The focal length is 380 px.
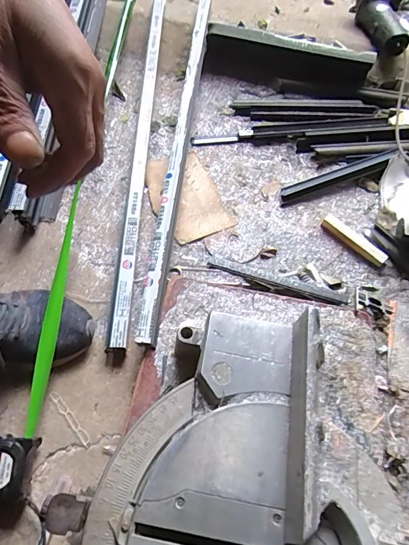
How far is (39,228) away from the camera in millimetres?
675

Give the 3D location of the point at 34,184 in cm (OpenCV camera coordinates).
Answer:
(-11.3, -5.9, 25.3)

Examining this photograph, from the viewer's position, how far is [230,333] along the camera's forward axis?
1.625 ft

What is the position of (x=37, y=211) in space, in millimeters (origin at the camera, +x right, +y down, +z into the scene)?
(-294, -109, 672)

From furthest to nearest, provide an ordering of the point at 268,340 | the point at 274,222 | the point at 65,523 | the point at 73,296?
1. the point at 274,222
2. the point at 73,296
3. the point at 268,340
4. the point at 65,523

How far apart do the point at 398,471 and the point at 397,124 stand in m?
0.685

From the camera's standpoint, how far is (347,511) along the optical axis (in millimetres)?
387

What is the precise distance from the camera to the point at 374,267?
2.197 feet

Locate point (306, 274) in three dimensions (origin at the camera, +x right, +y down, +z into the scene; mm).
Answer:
(172, 3, 648)

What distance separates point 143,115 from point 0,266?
398 millimetres

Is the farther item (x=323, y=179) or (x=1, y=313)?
(x=323, y=179)

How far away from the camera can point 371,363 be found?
1.871 feet

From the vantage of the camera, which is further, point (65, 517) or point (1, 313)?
point (1, 313)

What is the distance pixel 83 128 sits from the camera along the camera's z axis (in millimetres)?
227

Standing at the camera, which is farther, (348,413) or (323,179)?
(323,179)

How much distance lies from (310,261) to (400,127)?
41.5cm

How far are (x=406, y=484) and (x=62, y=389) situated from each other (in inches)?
18.35

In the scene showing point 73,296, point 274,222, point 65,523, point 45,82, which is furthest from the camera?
point 274,222

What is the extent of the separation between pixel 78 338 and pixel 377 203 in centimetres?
59.4

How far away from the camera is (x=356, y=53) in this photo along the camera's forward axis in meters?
0.833

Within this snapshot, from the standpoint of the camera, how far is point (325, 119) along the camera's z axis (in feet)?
2.713

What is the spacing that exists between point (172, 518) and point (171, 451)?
0.059m

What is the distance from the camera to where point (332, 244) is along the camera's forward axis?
697mm
